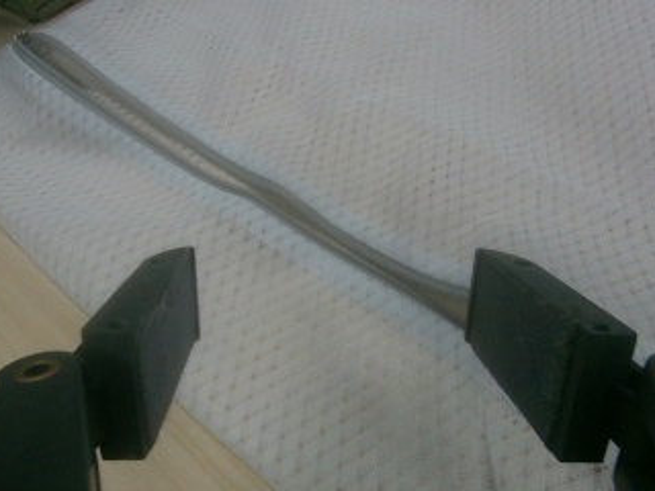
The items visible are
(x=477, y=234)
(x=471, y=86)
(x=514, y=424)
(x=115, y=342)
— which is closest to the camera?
(x=115, y=342)

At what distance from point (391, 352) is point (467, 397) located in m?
0.028

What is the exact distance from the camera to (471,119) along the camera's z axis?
0.716ft

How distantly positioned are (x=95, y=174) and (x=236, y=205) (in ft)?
0.247

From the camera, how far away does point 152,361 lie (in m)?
0.072

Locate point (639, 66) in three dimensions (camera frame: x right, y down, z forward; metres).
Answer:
(0.151, -0.087, 0.228)

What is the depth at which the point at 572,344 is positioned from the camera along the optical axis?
7.3 cm

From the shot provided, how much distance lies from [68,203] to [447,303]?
17.2cm

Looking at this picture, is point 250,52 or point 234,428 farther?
point 250,52

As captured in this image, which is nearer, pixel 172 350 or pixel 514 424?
pixel 172 350

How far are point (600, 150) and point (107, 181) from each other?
0.742 ft

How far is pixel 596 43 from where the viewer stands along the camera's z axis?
0.241 m

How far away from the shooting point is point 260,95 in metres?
0.232

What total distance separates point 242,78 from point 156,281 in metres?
0.186

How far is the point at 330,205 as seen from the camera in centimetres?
19.2

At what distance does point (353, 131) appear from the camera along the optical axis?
0.216m

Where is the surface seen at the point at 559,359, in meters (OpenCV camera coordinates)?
(0.037, 0.018, 0.075)

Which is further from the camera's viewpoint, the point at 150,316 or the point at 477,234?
the point at 477,234

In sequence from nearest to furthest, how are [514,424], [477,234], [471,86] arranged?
[514,424] < [477,234] < [471,86]

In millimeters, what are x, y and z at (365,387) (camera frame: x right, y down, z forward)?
(13, 49, 154)

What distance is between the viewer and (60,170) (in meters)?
0.209

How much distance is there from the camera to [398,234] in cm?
18.3

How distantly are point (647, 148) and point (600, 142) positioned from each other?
1.8 cm
